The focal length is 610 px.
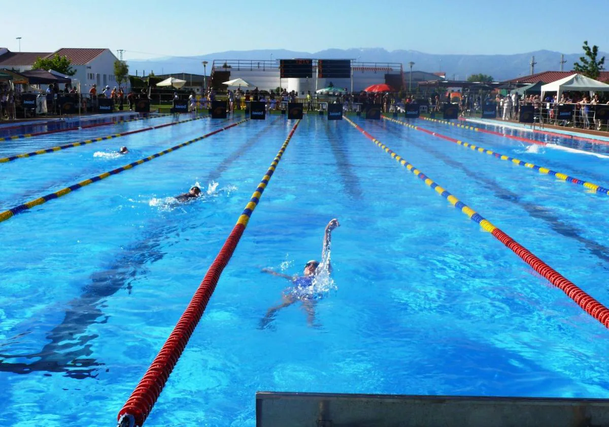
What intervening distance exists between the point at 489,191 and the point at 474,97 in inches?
1004

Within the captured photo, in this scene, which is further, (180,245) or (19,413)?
(180,245)

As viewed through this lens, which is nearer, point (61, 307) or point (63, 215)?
point (61, 307)

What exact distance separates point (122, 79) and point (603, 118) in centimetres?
5007

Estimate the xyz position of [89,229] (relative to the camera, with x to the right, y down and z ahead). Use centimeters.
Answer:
(-253, 19, 718)

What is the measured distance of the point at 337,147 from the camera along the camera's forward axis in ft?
52.9

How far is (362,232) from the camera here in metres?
7.30

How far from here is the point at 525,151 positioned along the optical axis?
606 inches

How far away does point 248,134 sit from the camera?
770 inches

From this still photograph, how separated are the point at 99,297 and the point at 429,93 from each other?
40.3 meters

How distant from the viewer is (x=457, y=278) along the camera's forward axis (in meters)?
5.63

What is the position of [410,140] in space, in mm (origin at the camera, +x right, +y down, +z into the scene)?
(3165, -2178, 18281)

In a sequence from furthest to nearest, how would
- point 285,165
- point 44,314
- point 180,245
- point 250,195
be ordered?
1. point 285,165
2. point 250,195
3. point 180,245
4. point 44,314

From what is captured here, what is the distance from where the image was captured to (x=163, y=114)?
30.7m

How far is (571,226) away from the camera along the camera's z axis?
7.54 m

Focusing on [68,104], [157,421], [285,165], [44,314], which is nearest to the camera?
[157,421]

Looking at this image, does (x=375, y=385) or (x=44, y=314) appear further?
(x=44, y=314)

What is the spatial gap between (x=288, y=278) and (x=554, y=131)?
1773 cm

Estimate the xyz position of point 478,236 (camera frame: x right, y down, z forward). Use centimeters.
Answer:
(198, 26, 695)

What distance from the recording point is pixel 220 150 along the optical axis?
592 inches

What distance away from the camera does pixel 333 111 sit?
91.0ft

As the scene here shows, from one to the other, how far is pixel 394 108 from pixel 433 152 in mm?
20918

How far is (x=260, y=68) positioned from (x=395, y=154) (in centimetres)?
4080
